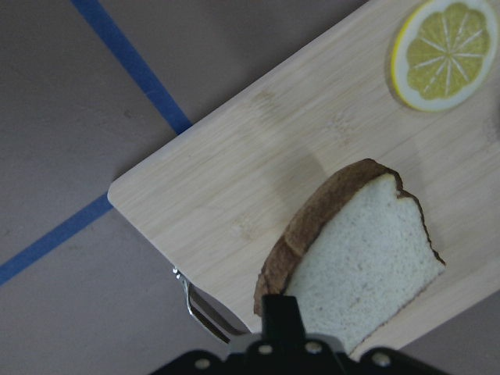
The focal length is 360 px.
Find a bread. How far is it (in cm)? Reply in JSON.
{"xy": [355, 257], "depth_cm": 16.3}
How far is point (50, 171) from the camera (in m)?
0.192
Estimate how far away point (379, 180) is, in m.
0.155
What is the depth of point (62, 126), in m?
0.183
